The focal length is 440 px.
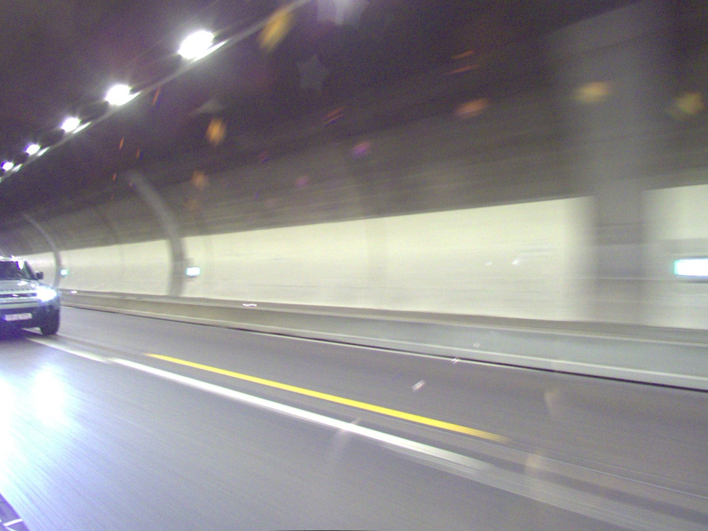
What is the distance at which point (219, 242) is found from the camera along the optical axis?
2036 centimetres

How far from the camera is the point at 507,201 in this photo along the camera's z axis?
12061mm

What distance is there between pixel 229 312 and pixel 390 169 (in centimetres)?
638

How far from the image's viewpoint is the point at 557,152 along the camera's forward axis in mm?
10889

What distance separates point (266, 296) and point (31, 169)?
59.2 ft

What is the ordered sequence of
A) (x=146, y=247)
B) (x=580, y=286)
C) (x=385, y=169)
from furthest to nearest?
1. (x=146, y=247)
2. (x=385, y=169)
3. (x=580, y=286)

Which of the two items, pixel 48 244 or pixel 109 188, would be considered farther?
pixel 48 244

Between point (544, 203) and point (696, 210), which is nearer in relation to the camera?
point (696, 210)

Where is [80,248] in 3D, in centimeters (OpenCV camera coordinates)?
(-2028, -126, 3157)

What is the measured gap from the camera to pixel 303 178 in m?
15.7

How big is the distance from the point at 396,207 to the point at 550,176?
4533 millimetres

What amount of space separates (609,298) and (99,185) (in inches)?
956

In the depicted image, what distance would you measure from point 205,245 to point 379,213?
10.4 meters

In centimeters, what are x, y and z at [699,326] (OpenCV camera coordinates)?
(683, 118, 919)

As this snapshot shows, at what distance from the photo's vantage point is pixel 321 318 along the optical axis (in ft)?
29.9

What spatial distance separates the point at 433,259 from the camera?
1363 cm

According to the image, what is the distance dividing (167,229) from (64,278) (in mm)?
17642

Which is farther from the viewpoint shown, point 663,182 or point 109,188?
point 109,188

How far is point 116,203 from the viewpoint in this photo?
24.3 meters

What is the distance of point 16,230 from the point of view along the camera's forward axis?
39.1m

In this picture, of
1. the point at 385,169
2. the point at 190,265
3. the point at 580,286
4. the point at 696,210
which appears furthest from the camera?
the point at 190,265

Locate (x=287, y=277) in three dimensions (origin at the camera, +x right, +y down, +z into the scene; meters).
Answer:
(-2.66, 0.45, 17.50)

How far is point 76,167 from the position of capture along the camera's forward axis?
2261 centimetres
